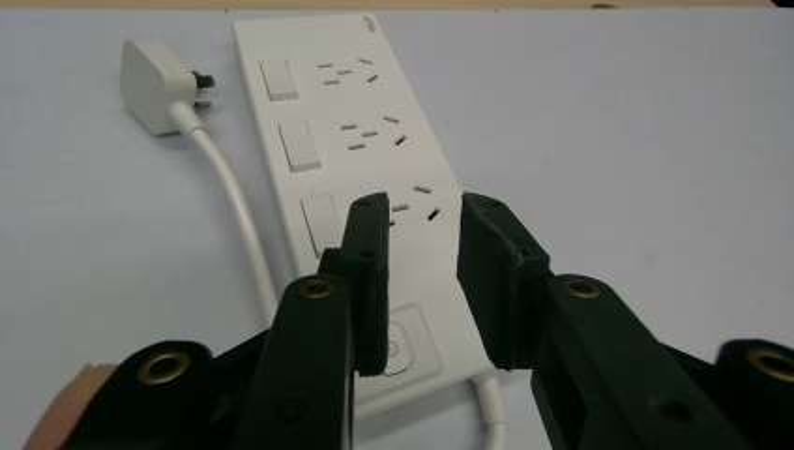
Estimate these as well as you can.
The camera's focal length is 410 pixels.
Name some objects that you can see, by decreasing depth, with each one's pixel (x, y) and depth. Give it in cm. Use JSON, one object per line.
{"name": "white power strip", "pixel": [338, 119], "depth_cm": 20.5}
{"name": "white power plug", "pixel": [152, 79], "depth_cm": 18.8}

